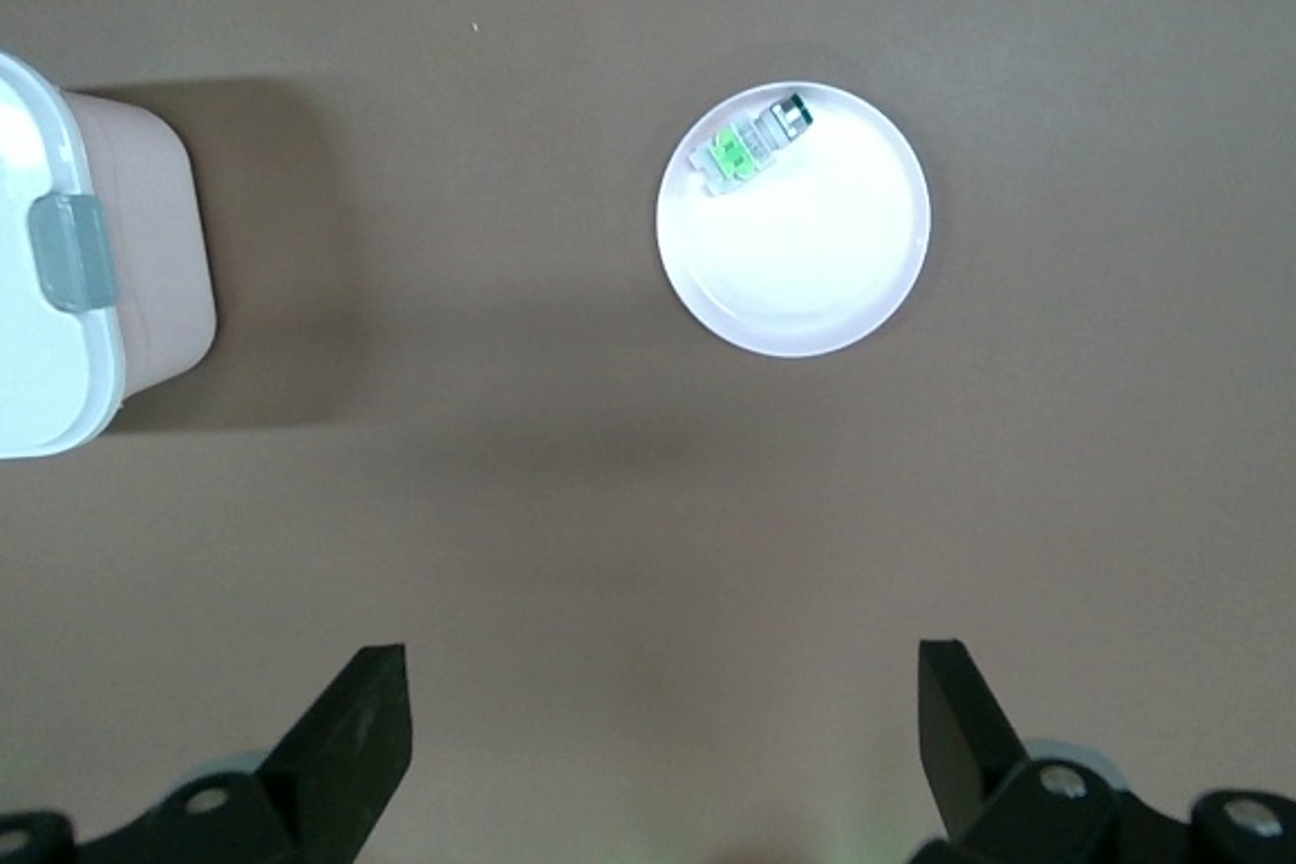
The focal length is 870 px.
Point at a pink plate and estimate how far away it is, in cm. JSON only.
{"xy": [818, 263], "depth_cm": 60.3}
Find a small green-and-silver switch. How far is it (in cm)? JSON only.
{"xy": [750, 144], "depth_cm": 56.8}
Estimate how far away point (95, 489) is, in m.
0.687
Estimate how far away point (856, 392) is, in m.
0.622
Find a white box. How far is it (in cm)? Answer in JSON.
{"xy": [68, 251], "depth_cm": 48.1}
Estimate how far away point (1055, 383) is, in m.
0.609
